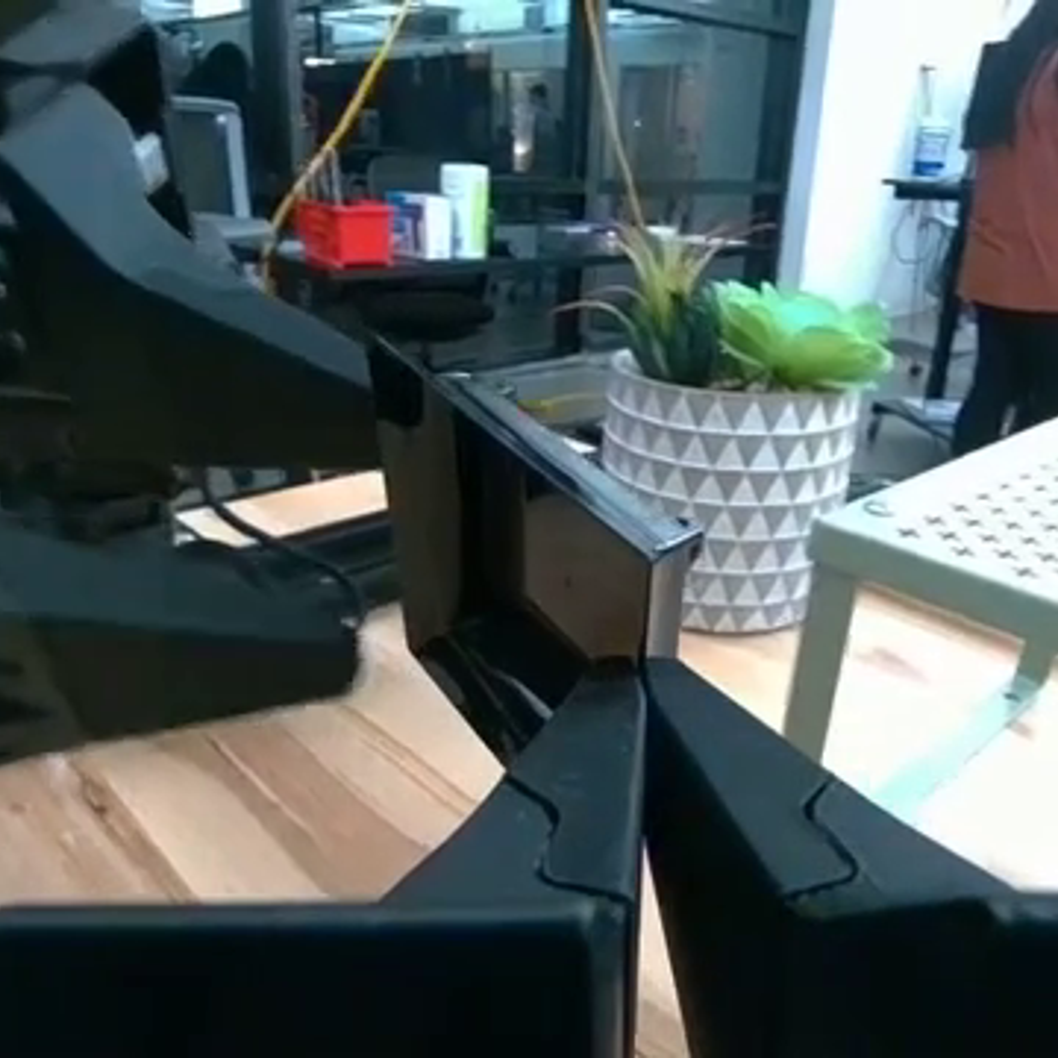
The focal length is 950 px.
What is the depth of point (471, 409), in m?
0.128
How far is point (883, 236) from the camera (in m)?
4.234
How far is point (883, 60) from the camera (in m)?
3.994
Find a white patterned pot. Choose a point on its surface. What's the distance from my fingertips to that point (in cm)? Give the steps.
Where the fingertips would meet: at (646, 691), depth: about 10.9 cm
White patterned pot: at (733, 456), depth: about 44.9 cm
Forward = object depth - fingertip depth = 44.9 - 10.9 = 34.0 cm
Right of the fingertips: about 7.4 cm
Down from the fingertips: about -5.2 cm
Distance = sqrt(forward^2 + right^2 + down^2) = sqrt(34.0^2 + 7.4^2 + (-5.2)^2) = 35.2 cm
